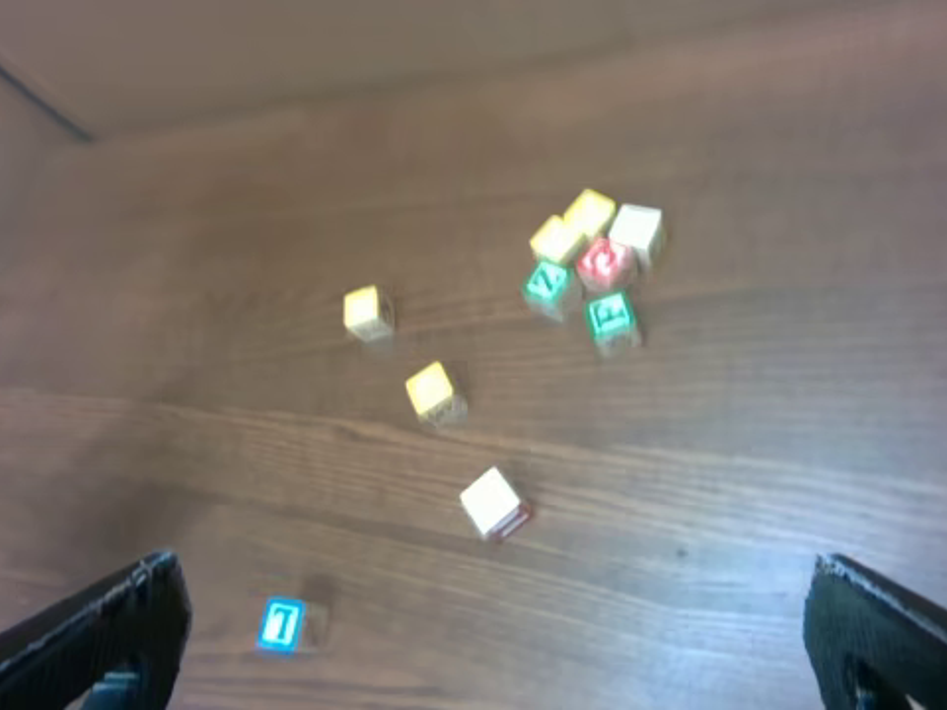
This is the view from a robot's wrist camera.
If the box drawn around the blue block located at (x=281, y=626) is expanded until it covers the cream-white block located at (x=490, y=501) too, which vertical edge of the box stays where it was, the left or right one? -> left
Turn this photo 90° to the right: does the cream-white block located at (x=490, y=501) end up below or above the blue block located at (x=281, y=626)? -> below
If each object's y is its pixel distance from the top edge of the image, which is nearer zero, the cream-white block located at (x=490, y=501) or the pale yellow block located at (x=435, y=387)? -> the pale yellow block
